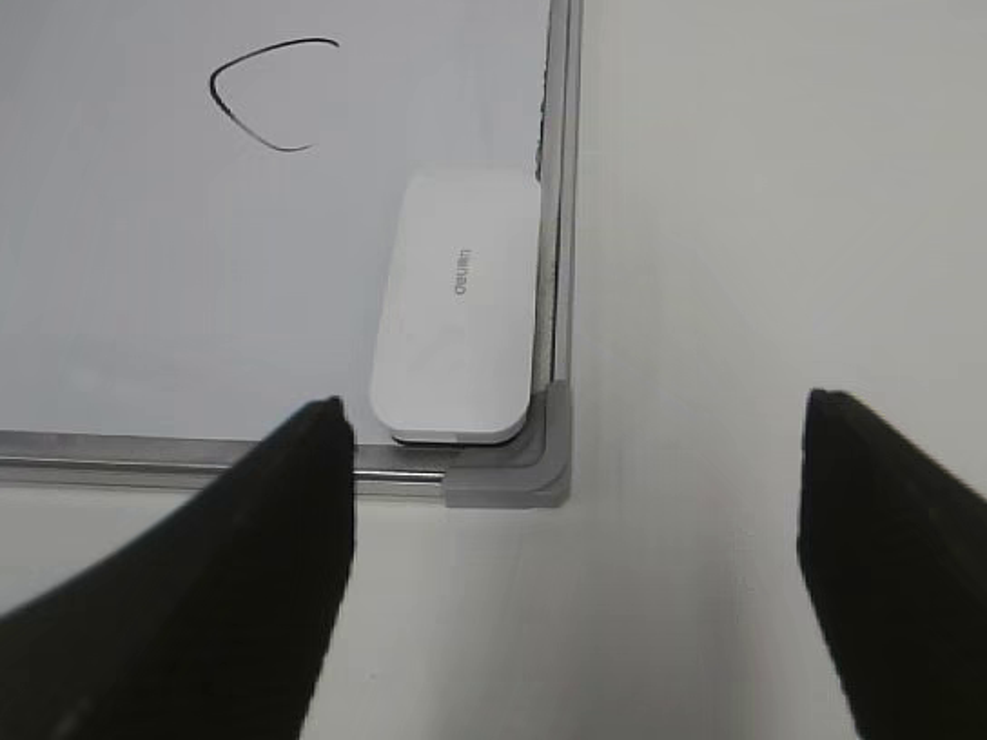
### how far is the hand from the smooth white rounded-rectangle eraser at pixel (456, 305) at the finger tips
Approximately 24.5 centimeters

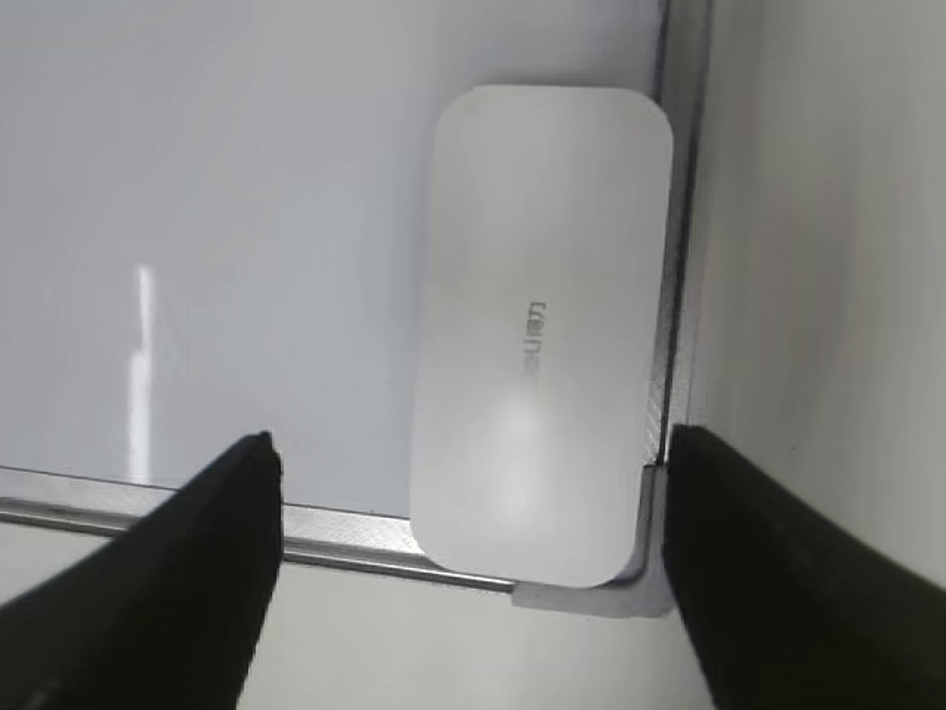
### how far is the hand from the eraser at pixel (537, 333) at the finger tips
Approximately 8.2 centimeters

